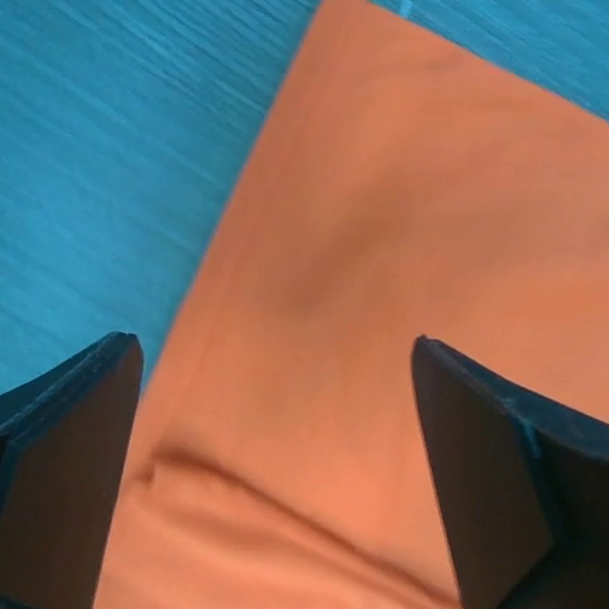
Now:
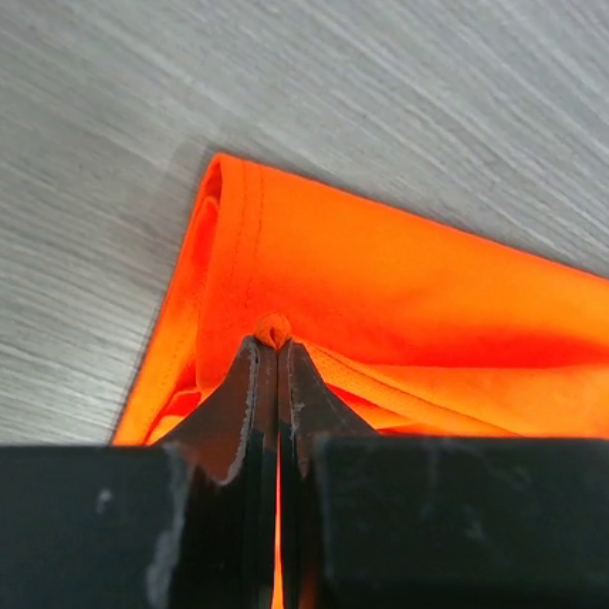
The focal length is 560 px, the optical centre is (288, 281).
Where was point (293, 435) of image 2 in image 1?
on the gripper
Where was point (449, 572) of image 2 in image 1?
on the gripper
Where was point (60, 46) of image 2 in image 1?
[134, 165]
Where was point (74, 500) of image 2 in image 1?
on the gripper
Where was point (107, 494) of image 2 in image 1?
on the gripper
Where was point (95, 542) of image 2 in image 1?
on the gripper
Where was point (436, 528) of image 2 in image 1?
on the gripper
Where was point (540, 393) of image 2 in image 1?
hidden
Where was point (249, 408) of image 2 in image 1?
on the gripper
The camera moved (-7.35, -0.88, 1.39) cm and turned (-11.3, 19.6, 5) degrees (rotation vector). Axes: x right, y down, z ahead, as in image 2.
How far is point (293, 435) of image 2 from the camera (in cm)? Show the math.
Same point in image 1: it moves with the camera, so can't triangulate
Estimated depth ≈ 8.2 cm
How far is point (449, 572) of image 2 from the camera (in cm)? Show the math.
Same point in image 1: it moves with the camera, so can't triangulate
Estimated depth ≈ 3.0 cm
